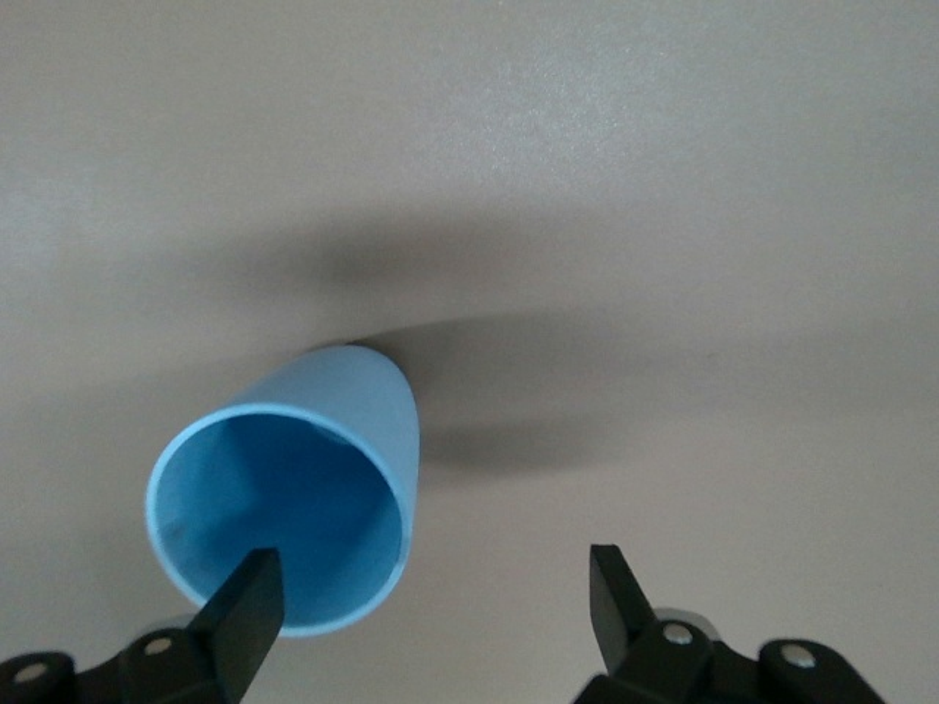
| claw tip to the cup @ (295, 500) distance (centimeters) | 10 |
